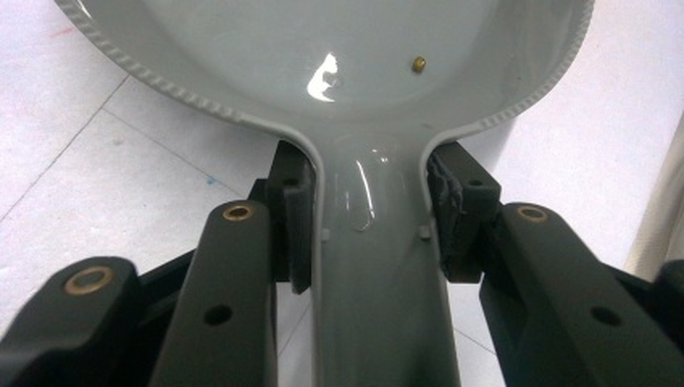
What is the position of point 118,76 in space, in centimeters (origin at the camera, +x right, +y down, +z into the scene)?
(-7.5, -3.9, 11.6)

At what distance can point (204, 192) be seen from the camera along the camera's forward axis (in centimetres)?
11.5

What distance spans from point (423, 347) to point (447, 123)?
2.51 inches

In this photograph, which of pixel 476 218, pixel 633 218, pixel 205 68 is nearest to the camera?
pixel 476 218

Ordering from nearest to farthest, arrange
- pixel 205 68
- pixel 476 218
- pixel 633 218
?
pixel 476 218 → pixel 205 68 → pixel 633 218

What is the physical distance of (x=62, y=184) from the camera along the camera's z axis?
10.8cm

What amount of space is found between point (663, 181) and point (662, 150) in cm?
1.4

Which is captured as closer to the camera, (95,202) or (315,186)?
(315,186)

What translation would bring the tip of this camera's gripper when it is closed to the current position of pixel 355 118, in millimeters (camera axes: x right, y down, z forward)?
(0, -20, 7)

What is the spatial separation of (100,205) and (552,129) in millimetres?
170

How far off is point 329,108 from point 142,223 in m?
0.070

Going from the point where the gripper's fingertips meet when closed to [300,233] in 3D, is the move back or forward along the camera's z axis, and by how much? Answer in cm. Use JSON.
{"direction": "back", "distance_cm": 2.6}

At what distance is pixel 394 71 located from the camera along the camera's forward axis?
0.124 m

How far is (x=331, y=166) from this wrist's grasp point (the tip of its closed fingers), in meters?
0.013

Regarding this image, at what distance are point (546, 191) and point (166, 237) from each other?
0.141 m

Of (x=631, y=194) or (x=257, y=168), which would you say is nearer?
(x=257, y=168)

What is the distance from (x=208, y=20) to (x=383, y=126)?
0.217 ft

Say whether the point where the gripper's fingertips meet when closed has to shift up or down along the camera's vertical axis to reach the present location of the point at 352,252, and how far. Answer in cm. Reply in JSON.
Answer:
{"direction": "down", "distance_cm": 1.9}

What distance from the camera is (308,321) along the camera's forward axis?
0.114 meters

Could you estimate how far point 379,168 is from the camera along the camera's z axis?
3.84 inches

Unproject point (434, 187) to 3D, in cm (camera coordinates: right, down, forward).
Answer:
(2.4, -0.2, 9.0)

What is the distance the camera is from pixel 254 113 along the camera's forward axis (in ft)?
0.300

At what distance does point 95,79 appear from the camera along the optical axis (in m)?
0.115

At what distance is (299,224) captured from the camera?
0.264 feet

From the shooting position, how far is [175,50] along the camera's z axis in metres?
0.106

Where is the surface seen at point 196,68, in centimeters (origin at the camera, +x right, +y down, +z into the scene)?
(-4.4, -3.8, 10.6)

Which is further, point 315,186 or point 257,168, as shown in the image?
point 257,168
